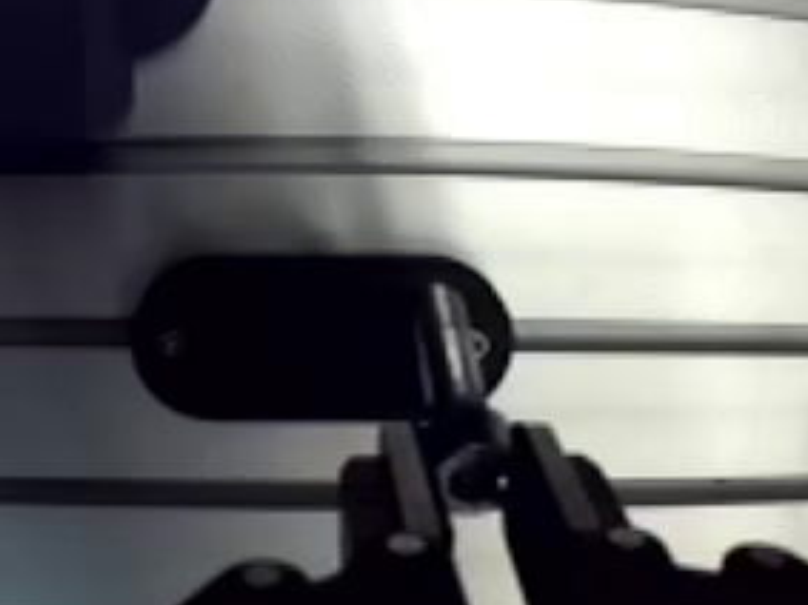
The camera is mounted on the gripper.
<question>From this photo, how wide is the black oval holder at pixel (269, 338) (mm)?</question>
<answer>Roughly 45 millimeters.</answer>
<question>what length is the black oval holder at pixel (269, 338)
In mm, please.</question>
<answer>I make the black oval holder at pixel (269, 338) about 104 millimeters.</answer>
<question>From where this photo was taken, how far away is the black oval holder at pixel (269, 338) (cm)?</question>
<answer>Around 29.1 centimeters.</answer>
